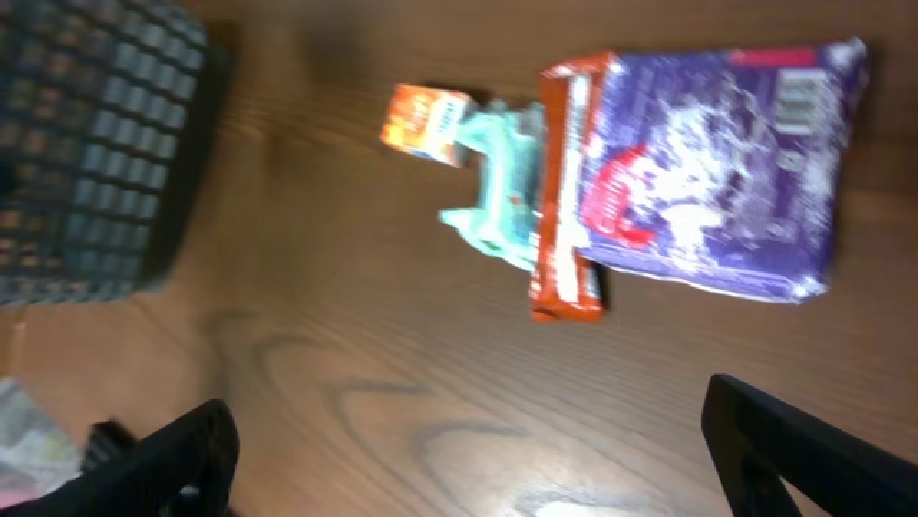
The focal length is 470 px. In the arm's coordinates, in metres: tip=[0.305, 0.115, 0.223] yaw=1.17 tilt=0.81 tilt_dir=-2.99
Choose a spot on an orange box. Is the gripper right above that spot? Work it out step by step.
Orange box: at (428, 109)
Where the gripper would land: (633, 390)
Gap right in the image ≈ -0.131 m
Gap up in the image ≈ 0.212 m
Image right, in the arm's axes = (cos(yaw), sin(yaw)) = (cos(1.17), sin(1.17)) = (0.390, 0.921)
Image up, in the arm's axes = (-sin(yaw), cos(yaw)) = (-0.921, 0.390)
Move = gap right * image right + gap up * image up = -0.131 * (0.390, 0.921) + 0.212 * (-0.921, 0.390) = (-0.246, -0.038) m
Goal = tip + move = (0.305, 0.115) + (-0.246, -0.038) = (0.059, 0.077) m
Length of the move = sqrt((-0.246)^2 + (-0.038)^2) = 0.249 m
Lined up (within 0.02 m)? 0.249 >= 0.02, so no
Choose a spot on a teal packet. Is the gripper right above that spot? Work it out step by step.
Teal packet: at (502, 134)
Where the gripper would land: (633, 390)
Gap right in the image ≈ -0.063 m
Gap up in the image ≈ 0.168 m
Image right, in the arm's axes = (cos(yaw), sin(yaw)) = (cos(1.17), sin(1.17)) = (0.390, 0.921)
Image up, in the arm's axes = (-sin(yaw), cos(yaw)) = (-0.921, 0.390)
Move = gap right * image right + gap up * image up = -0.063 * (0.390, 0.921) + 0.168 * (-0.921, 0.390) = (-0.179, 0.007) m
Goal = tip + move = (0.305, 0.115) + (-0.179, 0.007) = (0.126, 0.122) m
Length of the move = sqrt((-0.179)^2 + 0.007^2) = 0.179 m
Lined up (within 0.02 m)? 0.179 >= 0.02, so no
